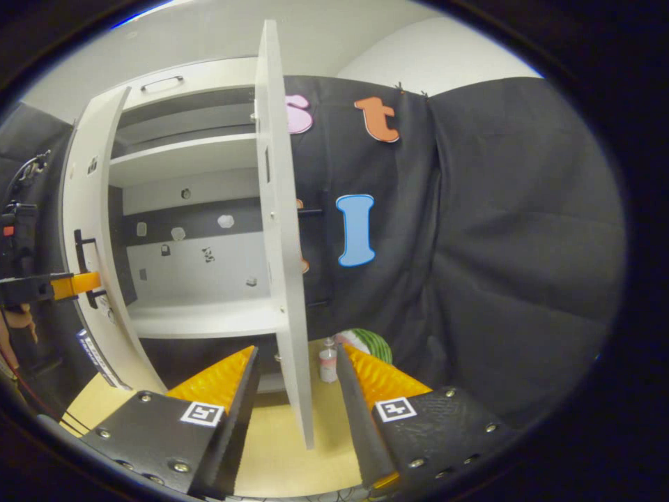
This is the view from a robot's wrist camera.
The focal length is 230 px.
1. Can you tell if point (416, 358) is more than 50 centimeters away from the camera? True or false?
true
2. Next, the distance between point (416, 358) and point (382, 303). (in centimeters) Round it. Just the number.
51
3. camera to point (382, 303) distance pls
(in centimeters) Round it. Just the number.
93
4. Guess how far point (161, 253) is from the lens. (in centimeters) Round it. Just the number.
52
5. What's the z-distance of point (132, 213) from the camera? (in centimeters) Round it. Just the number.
46
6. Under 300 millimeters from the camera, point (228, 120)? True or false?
false
